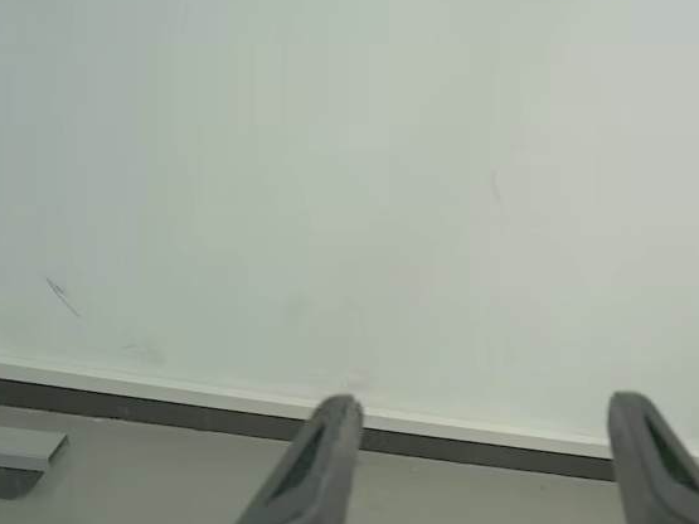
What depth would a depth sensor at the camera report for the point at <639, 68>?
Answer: Close to 23.1 in.
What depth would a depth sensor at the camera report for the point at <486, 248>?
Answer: Close to 26.9 in.
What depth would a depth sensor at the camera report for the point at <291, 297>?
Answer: Close to 29.3 in.
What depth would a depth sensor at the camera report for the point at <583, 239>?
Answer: Close to 25.9 in.
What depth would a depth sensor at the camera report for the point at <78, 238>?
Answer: Close to 29.6 in.
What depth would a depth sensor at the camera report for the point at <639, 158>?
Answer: Close to 24.3 in.
